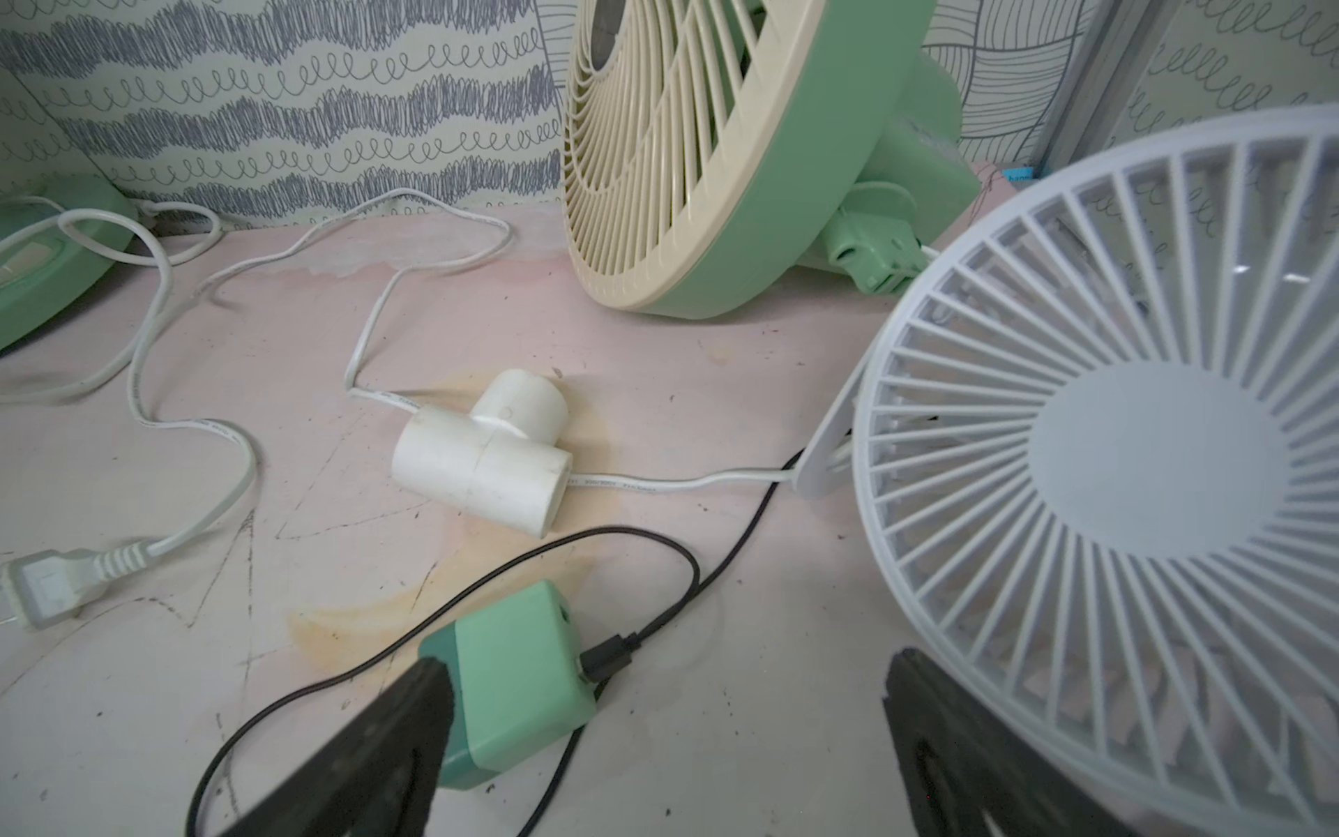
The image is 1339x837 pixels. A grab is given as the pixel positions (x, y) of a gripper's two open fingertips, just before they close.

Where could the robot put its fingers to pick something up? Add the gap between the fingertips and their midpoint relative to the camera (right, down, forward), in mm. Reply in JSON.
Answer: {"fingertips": [[471, 553], [555, 379]], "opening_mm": 85, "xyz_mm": [-62, 17, 202]}

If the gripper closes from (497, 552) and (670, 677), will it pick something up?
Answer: No

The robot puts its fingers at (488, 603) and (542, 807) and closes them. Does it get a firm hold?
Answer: Yes

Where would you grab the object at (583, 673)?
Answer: [[457, 601], [640, 739]]

